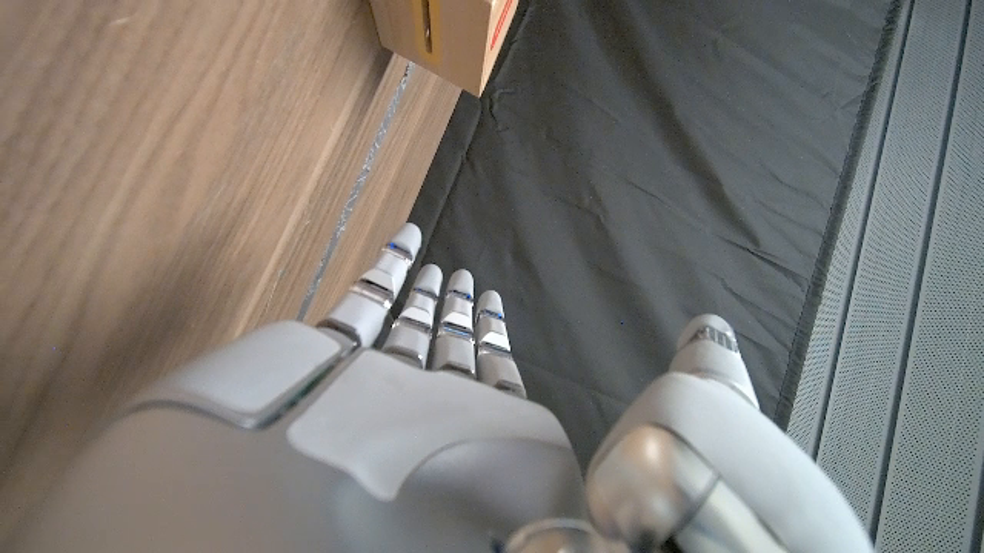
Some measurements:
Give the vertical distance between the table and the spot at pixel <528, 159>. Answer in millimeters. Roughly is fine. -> 161 millimetres.
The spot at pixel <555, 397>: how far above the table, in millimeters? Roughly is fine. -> 361 millimetres.
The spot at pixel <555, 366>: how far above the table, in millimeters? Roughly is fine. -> 342 millimetres.
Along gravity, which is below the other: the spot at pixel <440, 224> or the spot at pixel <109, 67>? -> The spot at pixel <109, 67>.
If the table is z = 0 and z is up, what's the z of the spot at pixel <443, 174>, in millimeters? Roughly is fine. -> 29 millimetres.
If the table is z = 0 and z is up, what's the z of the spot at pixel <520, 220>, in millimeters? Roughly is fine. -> 189 millimetres.
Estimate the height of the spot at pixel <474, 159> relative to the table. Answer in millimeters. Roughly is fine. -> 69 millimetres.
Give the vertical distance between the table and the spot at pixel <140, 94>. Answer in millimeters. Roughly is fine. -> 0 millimetres.
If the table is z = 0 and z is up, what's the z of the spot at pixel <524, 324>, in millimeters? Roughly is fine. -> 262 millimetres.
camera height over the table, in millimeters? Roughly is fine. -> 132 millimetres.
